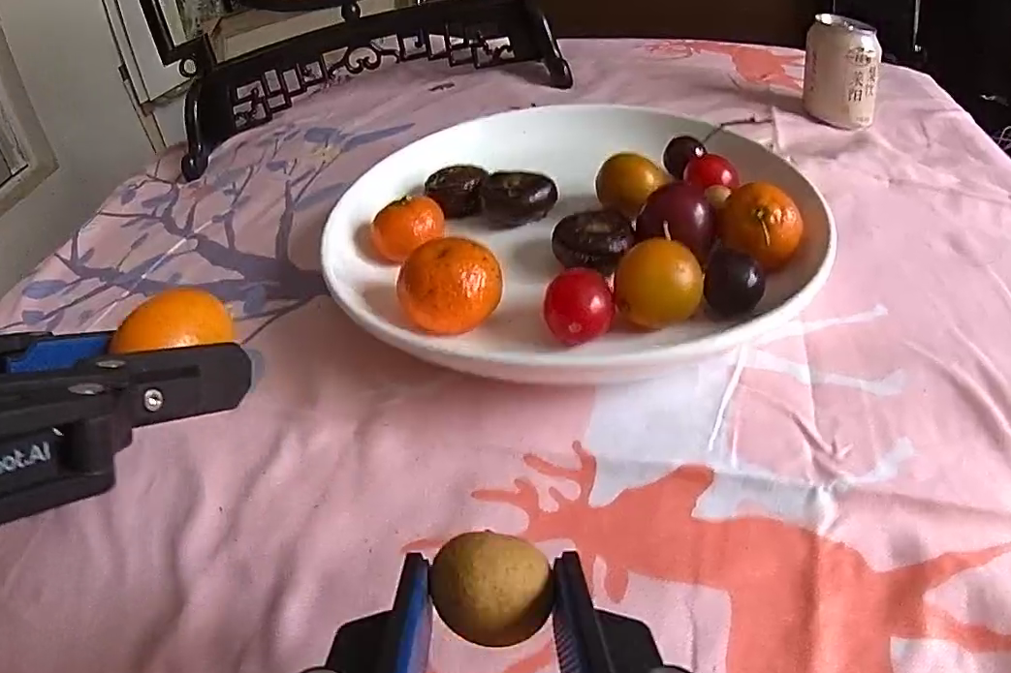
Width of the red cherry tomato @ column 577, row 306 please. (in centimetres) I'd say 2.9 centimetres.
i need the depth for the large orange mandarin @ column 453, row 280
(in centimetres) Close to 23.6 centimetres.
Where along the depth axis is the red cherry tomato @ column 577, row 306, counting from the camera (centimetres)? It's 22.7 centimetres away.
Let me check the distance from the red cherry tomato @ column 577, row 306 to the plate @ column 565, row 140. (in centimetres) It comes to 19.1 centimetres.
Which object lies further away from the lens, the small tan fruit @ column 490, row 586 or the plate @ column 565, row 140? I'd go with the plate.
